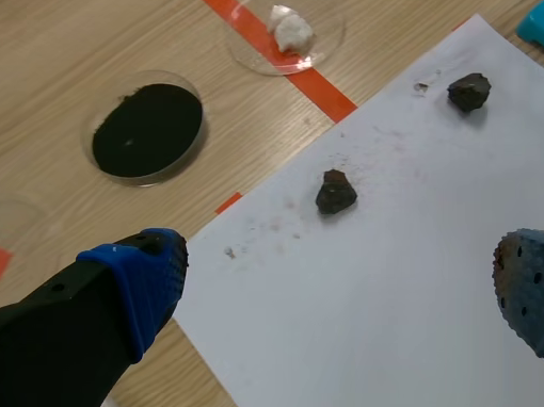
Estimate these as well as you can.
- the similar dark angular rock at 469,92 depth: 11 in
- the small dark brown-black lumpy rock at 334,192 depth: 10 in
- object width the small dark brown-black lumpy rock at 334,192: 1 in
